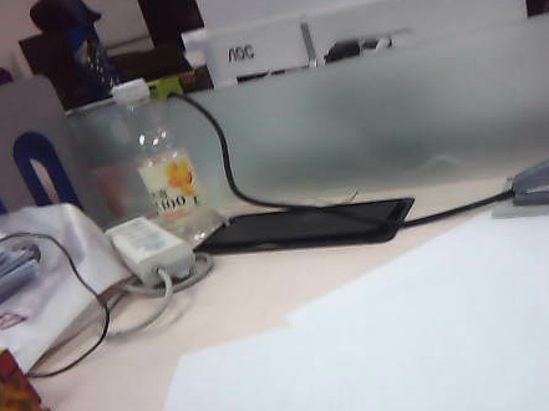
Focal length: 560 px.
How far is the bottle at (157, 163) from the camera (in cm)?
68.1
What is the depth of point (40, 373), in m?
0.528
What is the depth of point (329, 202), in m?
0.737
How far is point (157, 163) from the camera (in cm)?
69.1
